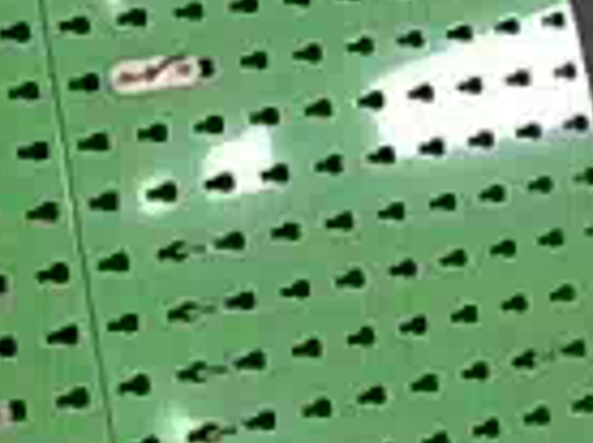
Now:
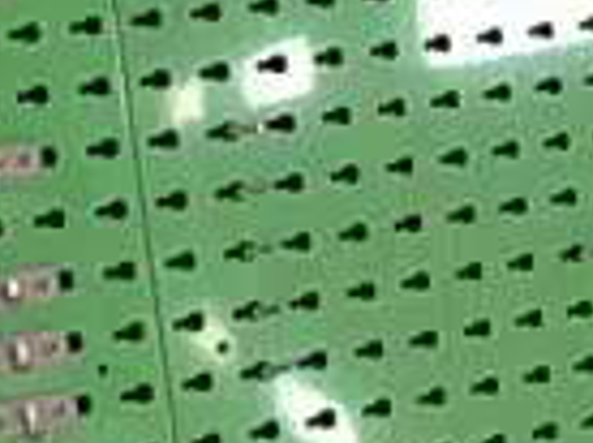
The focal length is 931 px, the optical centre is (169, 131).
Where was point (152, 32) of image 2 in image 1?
[100, 155]
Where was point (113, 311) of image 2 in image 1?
[67, 440]
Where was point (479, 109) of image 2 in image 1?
[425, 220]
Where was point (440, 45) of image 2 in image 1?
[384, 157]
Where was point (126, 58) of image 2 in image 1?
[75, 181]
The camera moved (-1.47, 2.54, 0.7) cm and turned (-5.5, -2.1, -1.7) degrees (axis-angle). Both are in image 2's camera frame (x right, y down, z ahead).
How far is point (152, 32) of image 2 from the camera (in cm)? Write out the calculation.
Match in image 1: (100, 155)
Lens distortion: small
Corrected for the turn = (100, 155) rotated by (5.5, 2.1, 1.7) degrees = (135, 64)
Disparity in y = 64 - 32 = 32 px
Pixels from centre = 64 - 131 = -67 px
Depth = (focal length * move down - pixels from centre * move ahead) / disparity = (931 * 2.54 - (-67) * 0.7) / 32 = (2364.74 - (-46.9)) / 32 = 2411.64 / 32 = 75.4 cm
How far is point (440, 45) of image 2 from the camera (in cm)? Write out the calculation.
Match in image 1: (384, 157)
Lens distortion: small
Corrected for the turn = (384, 157) rotated by (5.5, 2.1, 1.7) degrees = (421, 74)
Disparity in y = 74 - 45 = 29 px
Pixels from centre = 74 - 131 = -57 px
Depth = (focal length * move down - pixels from centre * move ahead) / disparity = (931 * 2.54 - (-57) * 0.7) / 29 = (2364.74 - (-39.9)) / 29 = 2404.64 / 29 = 82.9 cm
